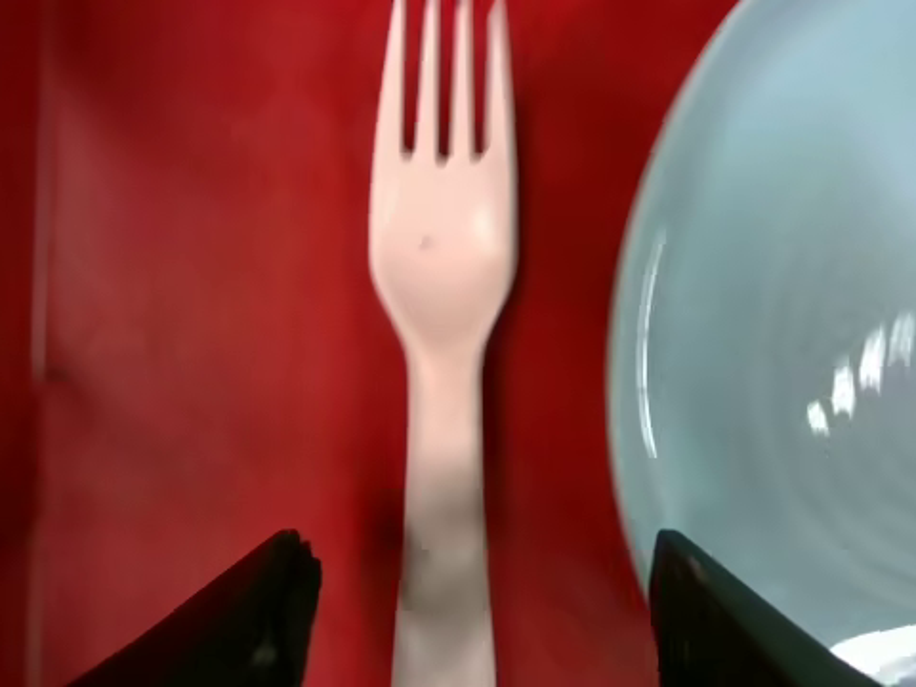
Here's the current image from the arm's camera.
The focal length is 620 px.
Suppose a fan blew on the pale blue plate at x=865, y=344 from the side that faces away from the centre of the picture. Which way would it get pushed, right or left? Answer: left
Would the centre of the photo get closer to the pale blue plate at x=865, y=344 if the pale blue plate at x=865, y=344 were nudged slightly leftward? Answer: yes
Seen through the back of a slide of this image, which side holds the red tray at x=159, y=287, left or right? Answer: right
